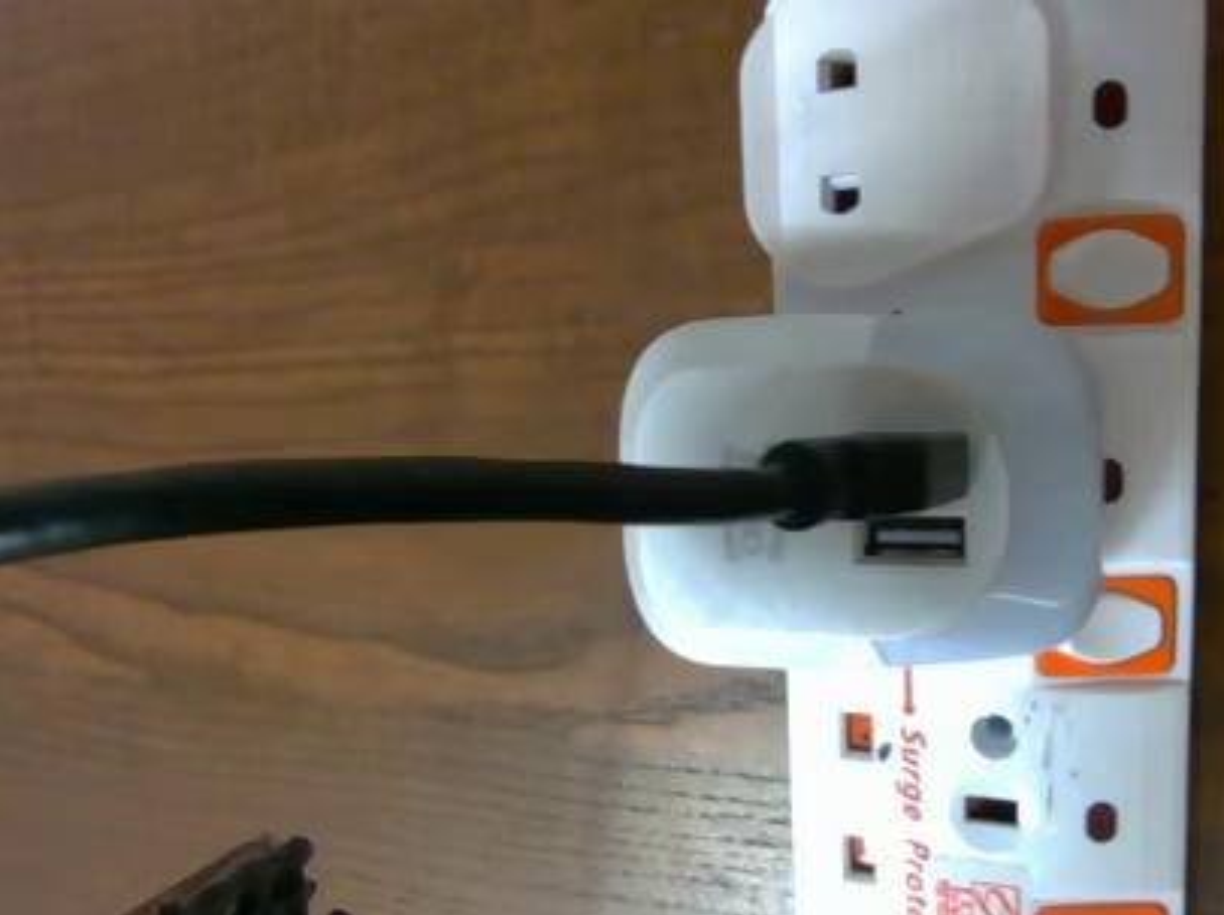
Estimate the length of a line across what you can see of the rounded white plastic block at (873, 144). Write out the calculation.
Physical span ≈ 4.7 cm
Edges: (744, 144), (1050, 144)
Span in pixels = 1050 - 744 = 306 px
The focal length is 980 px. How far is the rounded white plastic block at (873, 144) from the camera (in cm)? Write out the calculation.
Distance from the camera = focal length · physical span / span in pixels = 980 · 4.7 / 306 = 15.1 cm
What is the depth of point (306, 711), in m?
0.249
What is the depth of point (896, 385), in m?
0.123
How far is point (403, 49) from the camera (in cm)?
21.1
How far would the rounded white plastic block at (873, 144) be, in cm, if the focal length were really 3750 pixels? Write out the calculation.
Distance from the camera = focal length · physical span / span in pixels = 3750 · 4.7 / 306 = 57.6 cm
